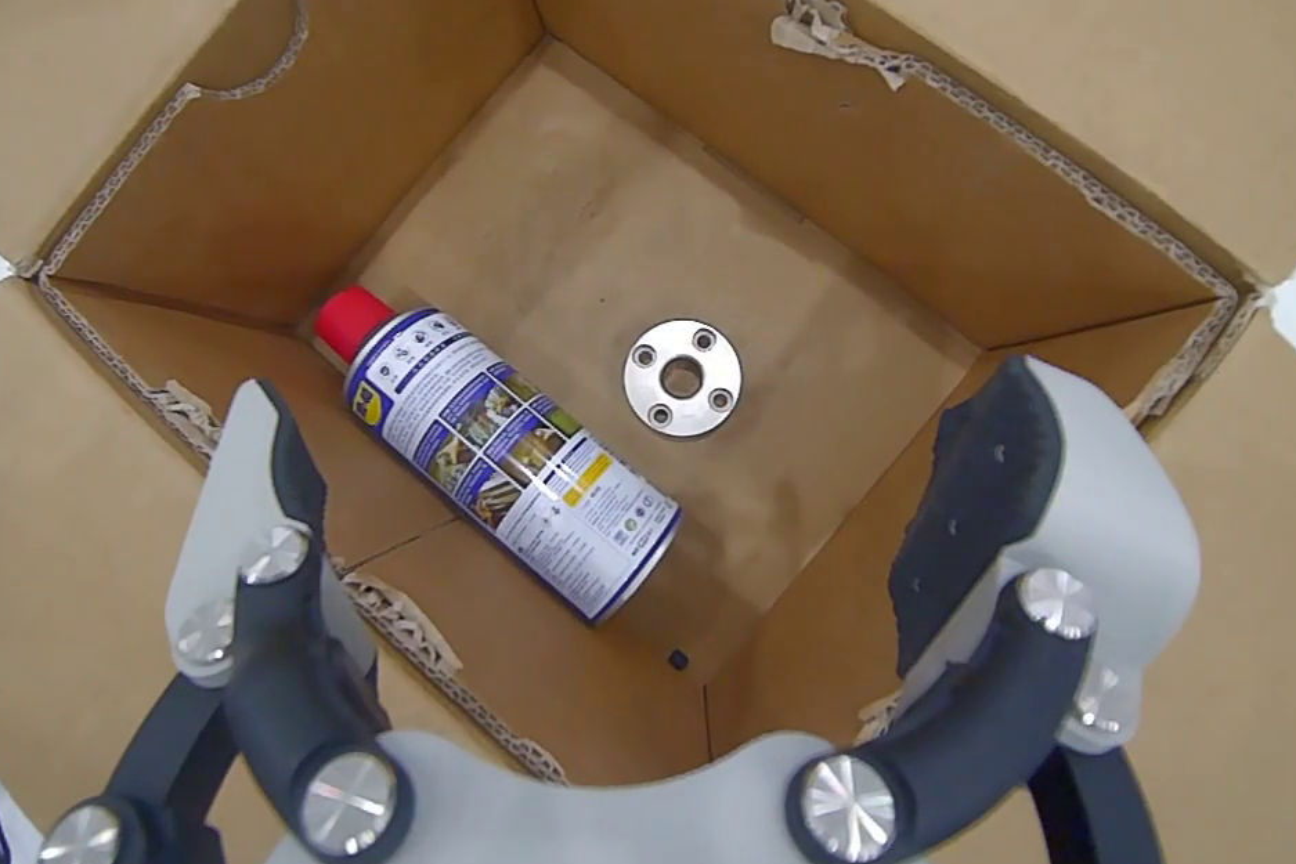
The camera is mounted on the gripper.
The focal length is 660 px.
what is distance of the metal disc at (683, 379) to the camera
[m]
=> 0.330 m
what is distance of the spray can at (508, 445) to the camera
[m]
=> 0.280 m
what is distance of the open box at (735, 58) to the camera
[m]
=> 0.253 m
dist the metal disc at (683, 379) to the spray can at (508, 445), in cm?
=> 9.6 cm
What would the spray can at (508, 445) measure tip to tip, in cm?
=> 19.1 cm
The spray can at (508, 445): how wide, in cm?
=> 5.9 cm
